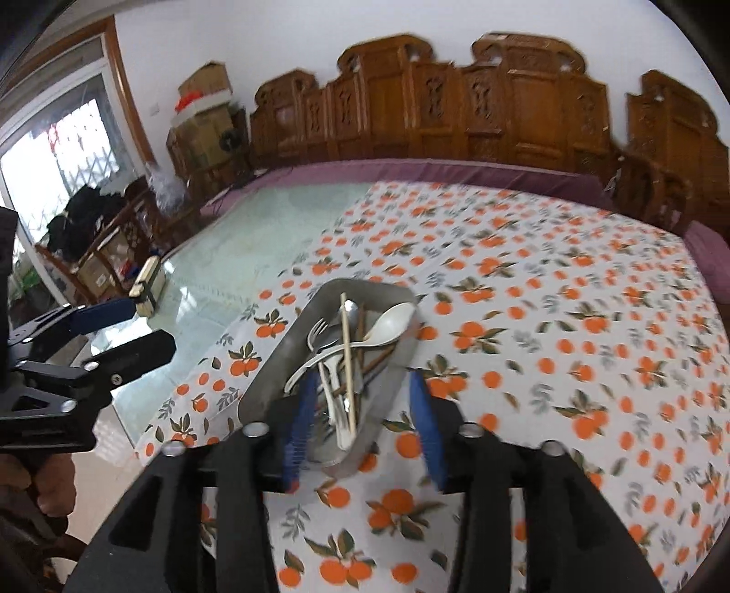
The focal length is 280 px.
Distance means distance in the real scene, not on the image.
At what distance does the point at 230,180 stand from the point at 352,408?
1889 millimetres

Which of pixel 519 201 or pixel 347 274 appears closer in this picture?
pixel 347 274

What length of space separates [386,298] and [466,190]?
425 millimetres

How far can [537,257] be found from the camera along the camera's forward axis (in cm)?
38.0

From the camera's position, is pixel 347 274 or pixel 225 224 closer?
pixel 347 274

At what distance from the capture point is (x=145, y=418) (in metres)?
0.310

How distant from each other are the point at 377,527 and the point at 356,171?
1.310m

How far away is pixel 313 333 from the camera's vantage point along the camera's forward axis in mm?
337

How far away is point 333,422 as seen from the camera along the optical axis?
0.851ft

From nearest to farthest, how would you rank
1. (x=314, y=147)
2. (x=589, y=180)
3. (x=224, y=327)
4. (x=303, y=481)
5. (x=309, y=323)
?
(x=303, y=481), (x=309, y=323), (x=224, y=327), (x=589, y=180), (x=314, y=147)

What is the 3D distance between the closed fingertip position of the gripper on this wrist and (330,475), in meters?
0.146

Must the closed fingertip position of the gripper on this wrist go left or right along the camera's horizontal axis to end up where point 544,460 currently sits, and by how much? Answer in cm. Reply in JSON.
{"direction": "right", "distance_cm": 4.9}

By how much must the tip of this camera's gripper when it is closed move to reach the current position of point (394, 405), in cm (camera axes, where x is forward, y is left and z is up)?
(14.1, -3.1, -6.2)

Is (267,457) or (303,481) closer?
(267,457)

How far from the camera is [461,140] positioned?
104.5cm

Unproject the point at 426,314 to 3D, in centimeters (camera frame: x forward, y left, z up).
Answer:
(34.9, -8.0, -0.8)

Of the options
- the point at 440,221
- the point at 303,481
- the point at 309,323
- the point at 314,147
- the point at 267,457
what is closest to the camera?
the point at 267,457

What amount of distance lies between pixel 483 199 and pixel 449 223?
13.8 cm

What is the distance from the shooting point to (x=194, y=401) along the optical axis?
319mm

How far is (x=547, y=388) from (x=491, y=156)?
1139 mm

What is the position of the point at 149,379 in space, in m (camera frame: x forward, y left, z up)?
(0.371, 0.369, -0.123)

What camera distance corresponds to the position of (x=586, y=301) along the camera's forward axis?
0.298m

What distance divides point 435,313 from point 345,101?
1420 millimetres

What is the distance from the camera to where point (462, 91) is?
36.05 inches

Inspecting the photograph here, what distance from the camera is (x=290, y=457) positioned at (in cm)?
6.8

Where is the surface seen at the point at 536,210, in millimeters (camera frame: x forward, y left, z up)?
(477, -359, 201)

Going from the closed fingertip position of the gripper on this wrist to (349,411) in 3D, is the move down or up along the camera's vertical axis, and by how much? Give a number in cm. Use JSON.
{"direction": "down", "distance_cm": 6.4}
